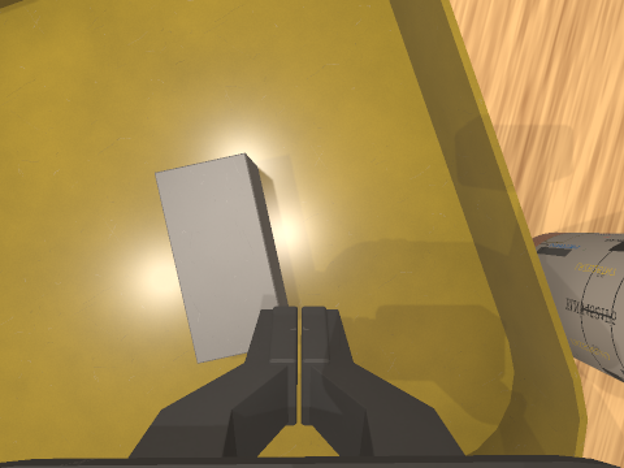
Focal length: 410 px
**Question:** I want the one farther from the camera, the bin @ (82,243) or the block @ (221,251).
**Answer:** The bin

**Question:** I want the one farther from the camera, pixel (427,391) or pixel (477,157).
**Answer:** Pixel (427,391)

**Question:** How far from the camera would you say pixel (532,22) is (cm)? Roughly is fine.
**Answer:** 21 centimetres

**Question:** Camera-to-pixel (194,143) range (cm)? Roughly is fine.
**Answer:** 21 centimetres

